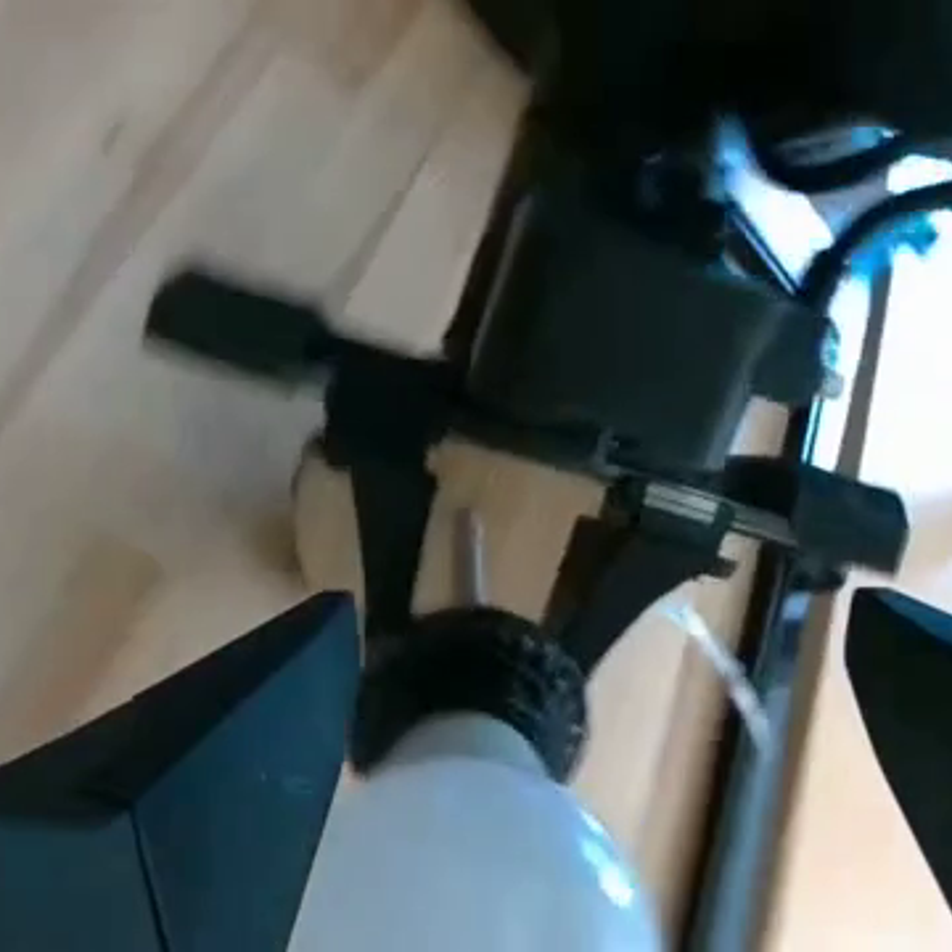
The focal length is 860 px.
how much the gripper must go left-right, up-down and front-back for touching the bulb?
(a) left 0.019 metres, up 0.038 metres and back 0.001 metres (b) left 0.019 metres, down 0.038 metres and back 0.001 metres
(b)
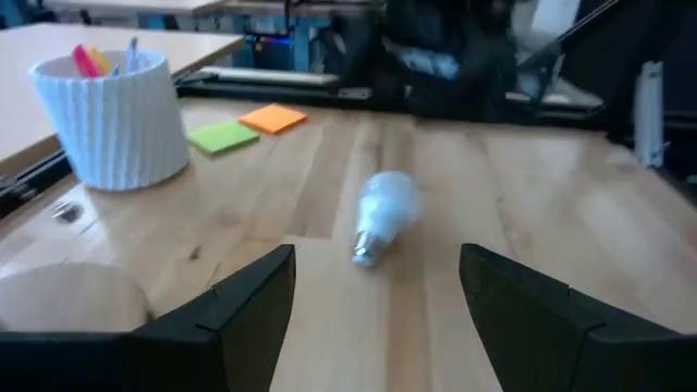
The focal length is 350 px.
how much the gripper must go left-right, up-down and front-back for touching the white ribbed cup?
(a) left 0.236 metres, up 0.016 metres and forward 0.243 metres (b) right 0.236 metres, up 0.016 metres and forward 0.243 metres
(a)
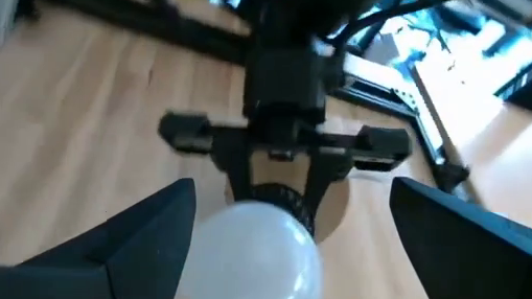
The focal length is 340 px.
how much the gripper must go left-right, up-down and front-back for touching the round bulb?
(a) left 0.015 metres, down 0.038 metres and forward 0.001 metres (b) left 0.015 metres, up 0.038 metres and forward 0.001 metres
(a)
